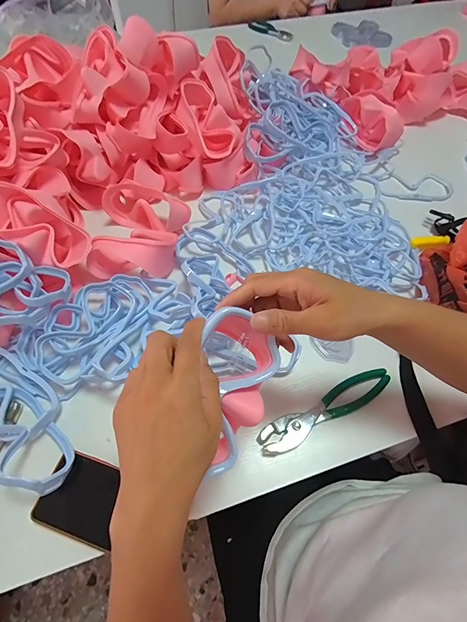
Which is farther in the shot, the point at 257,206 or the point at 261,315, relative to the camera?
the point at 257,206

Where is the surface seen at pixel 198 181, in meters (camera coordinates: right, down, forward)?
(-0.067, -0.248, 0.625)

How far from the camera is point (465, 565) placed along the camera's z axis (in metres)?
0.198

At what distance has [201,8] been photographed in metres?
1.618

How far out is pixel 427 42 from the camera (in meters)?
0.747

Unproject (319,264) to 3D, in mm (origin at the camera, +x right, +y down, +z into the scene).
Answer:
(142, -76, 536)

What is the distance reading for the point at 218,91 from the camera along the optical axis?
0.625m

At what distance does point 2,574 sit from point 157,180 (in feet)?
1.966

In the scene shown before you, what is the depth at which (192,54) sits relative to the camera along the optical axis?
1.820 ft

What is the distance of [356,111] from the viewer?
0.710 m

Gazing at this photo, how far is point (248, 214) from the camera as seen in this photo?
0.585 m

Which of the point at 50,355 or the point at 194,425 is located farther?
the point at 50,355

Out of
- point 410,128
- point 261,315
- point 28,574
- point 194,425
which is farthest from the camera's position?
point 410,128

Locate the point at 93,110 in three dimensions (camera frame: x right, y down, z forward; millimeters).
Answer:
(-228, -327, 530)

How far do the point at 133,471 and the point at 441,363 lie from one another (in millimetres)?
286

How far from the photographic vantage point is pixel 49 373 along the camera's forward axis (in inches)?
16.56

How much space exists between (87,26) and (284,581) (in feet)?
3.862

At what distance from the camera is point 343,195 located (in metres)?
0.621

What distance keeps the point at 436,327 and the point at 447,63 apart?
0.874 m

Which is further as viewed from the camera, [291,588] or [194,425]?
[291,588]

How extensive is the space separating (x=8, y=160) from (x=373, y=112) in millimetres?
675

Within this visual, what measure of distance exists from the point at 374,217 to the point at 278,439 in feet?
1.417

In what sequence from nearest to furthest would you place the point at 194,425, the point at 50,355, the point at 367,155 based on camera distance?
the point at 194,425, the point at 50,355, the point at 367,155
